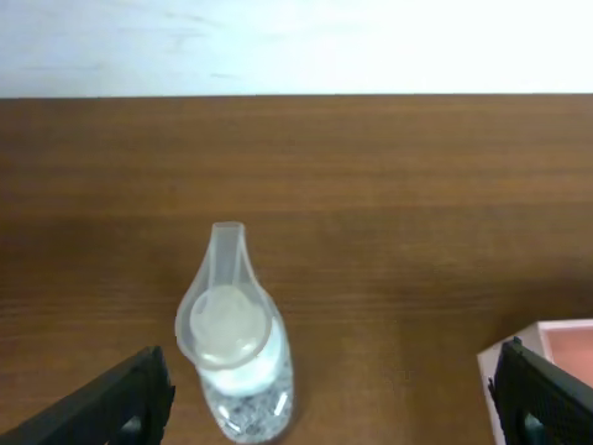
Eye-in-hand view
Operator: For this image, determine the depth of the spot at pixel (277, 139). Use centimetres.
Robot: 41.6
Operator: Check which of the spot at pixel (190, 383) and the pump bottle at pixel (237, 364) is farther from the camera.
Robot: spot at pixel (190, 383)
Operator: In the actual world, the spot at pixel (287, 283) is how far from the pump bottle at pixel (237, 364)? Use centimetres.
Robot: 18.6
